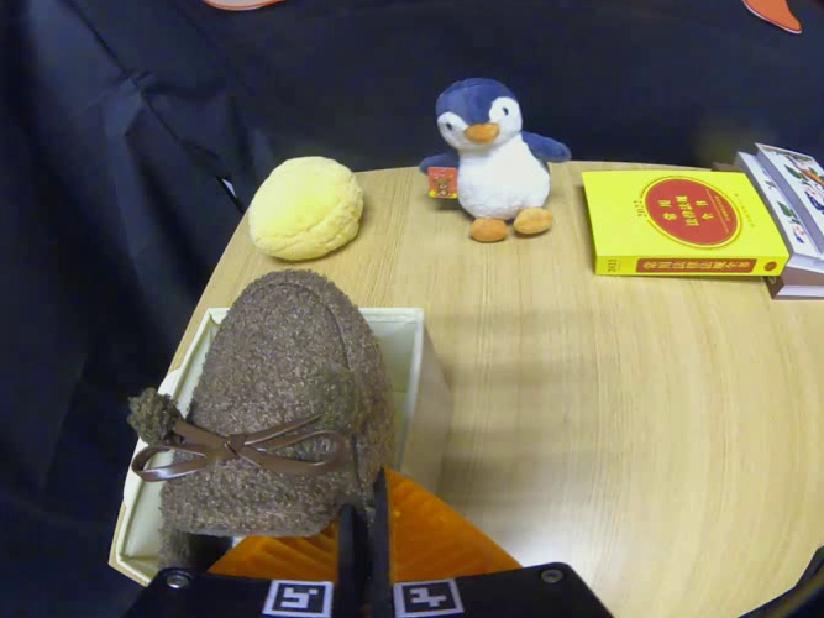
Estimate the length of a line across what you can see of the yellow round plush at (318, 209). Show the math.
True size ≈ 15.6 cm
Endpoints: (248, 209), (362, 209)
Size in the image = 362 - 248 = 114 px
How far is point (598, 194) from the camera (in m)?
0.457
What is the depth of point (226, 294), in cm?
60.1
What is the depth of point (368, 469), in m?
0.126
